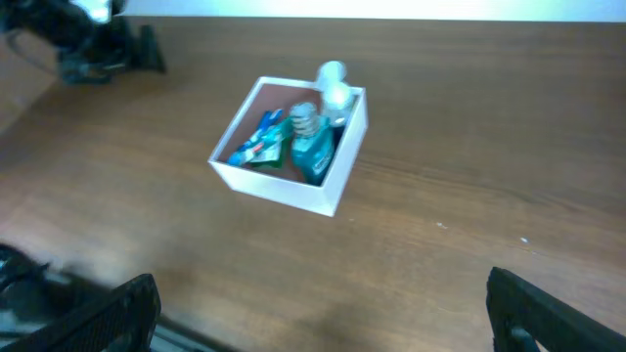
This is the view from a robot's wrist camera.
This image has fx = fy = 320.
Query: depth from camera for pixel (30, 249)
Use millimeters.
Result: I'd say 598 mm.
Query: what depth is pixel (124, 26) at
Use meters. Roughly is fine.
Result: 0.43 m or so.
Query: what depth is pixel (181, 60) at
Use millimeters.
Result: About 831 mm from the camera.
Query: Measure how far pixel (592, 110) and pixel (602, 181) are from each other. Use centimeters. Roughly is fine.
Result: approx 13 cm
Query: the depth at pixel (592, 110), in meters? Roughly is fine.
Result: Roughly 0.51 m.
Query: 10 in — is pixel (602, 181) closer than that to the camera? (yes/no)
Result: no
